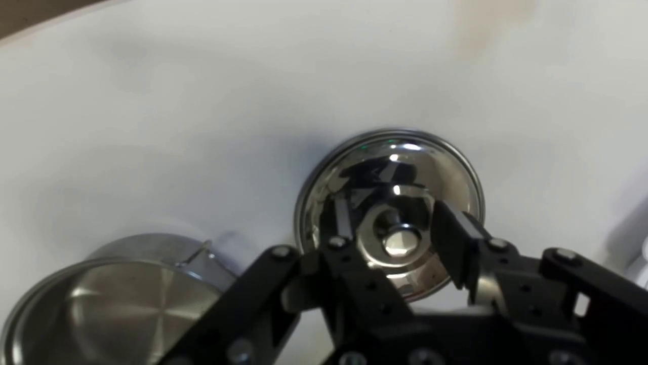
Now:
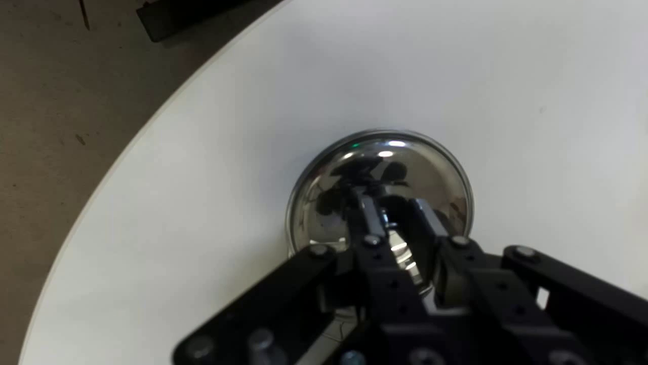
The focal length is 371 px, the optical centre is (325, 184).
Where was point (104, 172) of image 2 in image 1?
hidden
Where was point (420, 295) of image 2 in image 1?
on the gripper
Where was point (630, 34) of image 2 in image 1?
[576, 180]
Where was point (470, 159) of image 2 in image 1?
hidden
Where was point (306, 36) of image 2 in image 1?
[138, 47]
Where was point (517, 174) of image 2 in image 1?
hidden
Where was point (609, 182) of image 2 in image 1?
hidden
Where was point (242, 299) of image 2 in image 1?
on the gripper
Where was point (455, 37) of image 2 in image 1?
[346, 112]
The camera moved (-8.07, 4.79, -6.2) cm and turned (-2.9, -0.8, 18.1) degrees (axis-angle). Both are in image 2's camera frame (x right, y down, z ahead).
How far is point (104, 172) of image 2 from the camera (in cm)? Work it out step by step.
In image 1: hidden, so can't triangulate
Estimated depth ≈ 95.9 cm
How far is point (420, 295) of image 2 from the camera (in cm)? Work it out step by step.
In image 1: it moves with the camera, so can't triangulate
Estimated depth ≈ 9.4 cm
